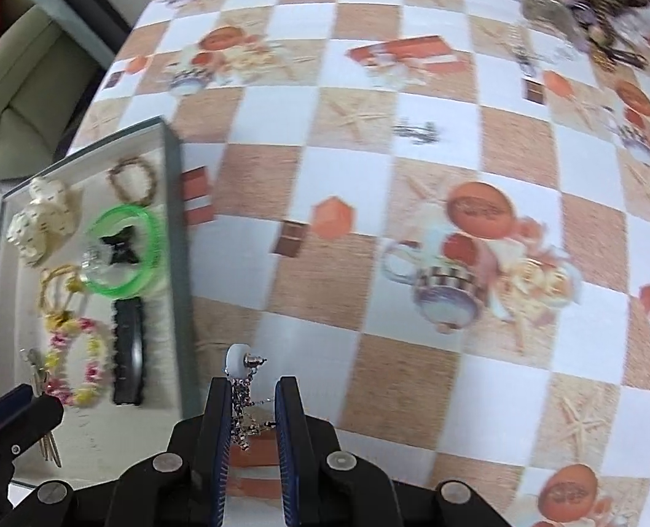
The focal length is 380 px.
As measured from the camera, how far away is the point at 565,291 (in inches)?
8.78

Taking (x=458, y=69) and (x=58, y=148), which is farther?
(x=58, y=148)

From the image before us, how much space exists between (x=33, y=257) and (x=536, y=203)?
42.0cm

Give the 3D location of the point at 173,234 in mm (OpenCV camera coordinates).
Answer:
(-106, -22, 253)

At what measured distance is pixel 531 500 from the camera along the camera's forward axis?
186mm

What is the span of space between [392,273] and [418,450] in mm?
113

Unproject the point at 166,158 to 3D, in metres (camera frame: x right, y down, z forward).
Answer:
(-0.119, -0.084, 0.266)

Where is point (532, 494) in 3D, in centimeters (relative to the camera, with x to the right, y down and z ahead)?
(14.6, 14.3, 18.8)

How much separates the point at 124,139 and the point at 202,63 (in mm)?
119

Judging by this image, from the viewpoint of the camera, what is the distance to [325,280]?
25.0 centimetres

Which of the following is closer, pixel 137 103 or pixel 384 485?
pixel 384 485

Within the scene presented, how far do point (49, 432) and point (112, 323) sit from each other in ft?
0.38

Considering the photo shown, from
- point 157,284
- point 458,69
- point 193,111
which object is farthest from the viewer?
point 193,111

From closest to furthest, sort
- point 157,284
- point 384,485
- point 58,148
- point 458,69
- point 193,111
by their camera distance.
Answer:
point 384,485
point 157,284
point 458,69
point 193,111
point 58,148

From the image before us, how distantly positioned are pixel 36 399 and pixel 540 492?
309 millimetres

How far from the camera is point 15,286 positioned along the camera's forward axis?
11.28 inches

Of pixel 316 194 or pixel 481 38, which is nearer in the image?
pixel 316 194

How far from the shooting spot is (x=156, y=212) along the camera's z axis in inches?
11.13

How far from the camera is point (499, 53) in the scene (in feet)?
0.93

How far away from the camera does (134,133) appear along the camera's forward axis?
0.28m

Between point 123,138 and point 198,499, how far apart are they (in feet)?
1.02

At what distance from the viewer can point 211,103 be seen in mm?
313

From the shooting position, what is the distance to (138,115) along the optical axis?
327mm
